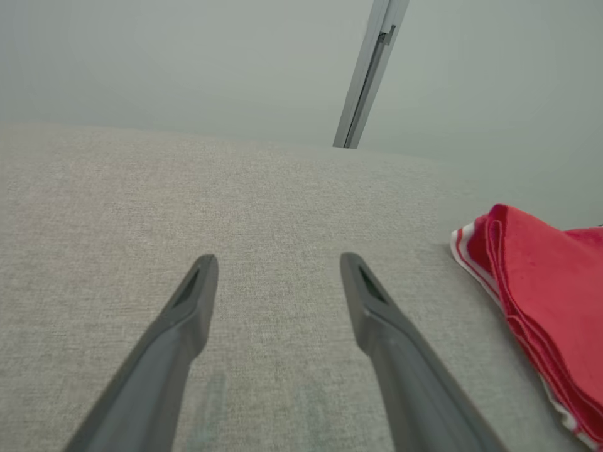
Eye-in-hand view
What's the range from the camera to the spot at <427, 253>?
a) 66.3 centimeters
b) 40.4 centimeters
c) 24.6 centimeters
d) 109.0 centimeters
c
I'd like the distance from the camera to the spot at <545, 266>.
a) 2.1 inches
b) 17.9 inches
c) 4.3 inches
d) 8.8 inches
d
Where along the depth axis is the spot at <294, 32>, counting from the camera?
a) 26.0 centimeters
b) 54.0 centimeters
b
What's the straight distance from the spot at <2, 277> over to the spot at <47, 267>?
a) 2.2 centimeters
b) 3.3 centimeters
a
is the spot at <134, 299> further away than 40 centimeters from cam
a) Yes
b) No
b
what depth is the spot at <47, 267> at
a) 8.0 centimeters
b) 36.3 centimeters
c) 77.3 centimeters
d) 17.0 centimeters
d
